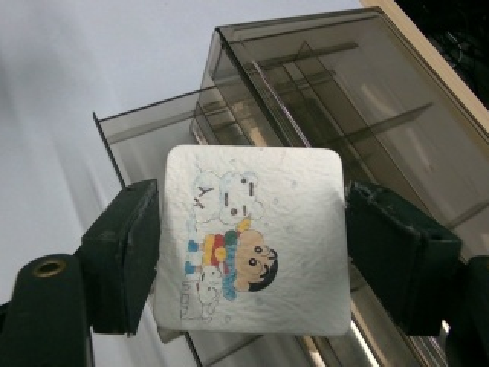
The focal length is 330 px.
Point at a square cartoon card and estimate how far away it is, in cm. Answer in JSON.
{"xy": [252, 265], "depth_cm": 8.5}
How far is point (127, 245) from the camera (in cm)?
6.6
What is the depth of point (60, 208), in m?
0.225
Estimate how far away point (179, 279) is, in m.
0.085
